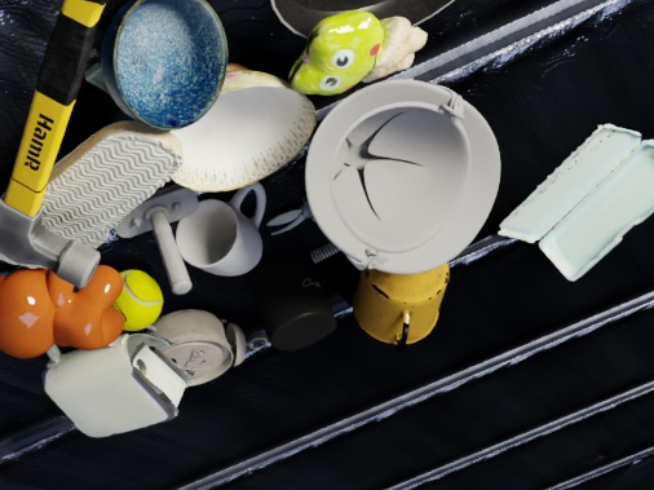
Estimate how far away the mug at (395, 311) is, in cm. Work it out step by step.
Endpoints: (352, 304), (441, 304)
Real size ≈ 10.2 cm
Size in the image = 441 − 352 = 89 px
Focal length ≈ 1190 px
Distance from the camera = focal length × real size ÷ size in the image = 1190 × 10.2 ÷ 89 = 136.4 cm
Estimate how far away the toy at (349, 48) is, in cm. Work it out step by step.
Endpoints: (289, 86), (426, 33)
Real size ≈ 12.4 cm
Size in the image = √((426 − 289)² + (86 − 33)²) = 147 px
Distance from the camera = focal length × real size ÷ size in the image = 1190 × 12.4 ÷ 147 = 100.4 cm
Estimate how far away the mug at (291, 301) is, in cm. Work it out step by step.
Endpoints: (272, 253), (308, 347)
Real size ≈ 11.6 cm
Size in the image = √((308 − 272)² + (347 − 253)²) = 101 px
Distance from the camera = focal length × real size ÷ size in the image = 1190 × 11.6 ÷ 101 = 136.7 cm
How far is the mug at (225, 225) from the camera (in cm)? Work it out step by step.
Endpoints: (239, 189), (239, 276)
Real size ≈ 9.0 cm
Size in the image = 276 − 189 = 87 px
Distance from the camera = focal length × real size ÷ size in the image = 1190 × 9.0 ÷ 87 = 123.1 cm
